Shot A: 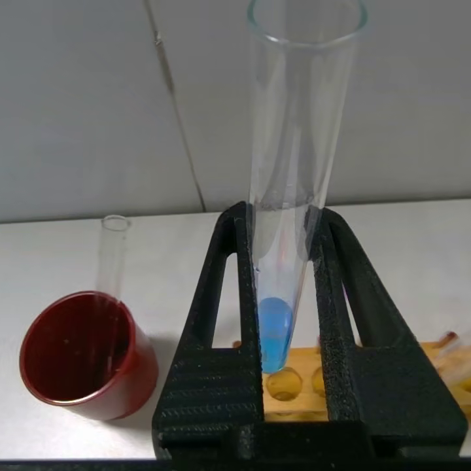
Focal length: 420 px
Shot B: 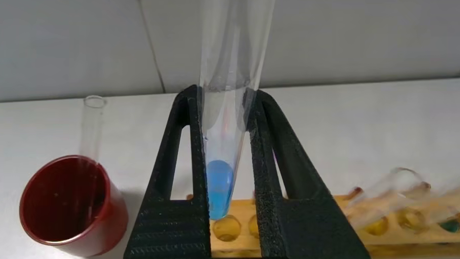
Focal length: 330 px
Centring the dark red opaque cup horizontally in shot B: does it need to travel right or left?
Right.
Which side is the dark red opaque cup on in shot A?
Left.
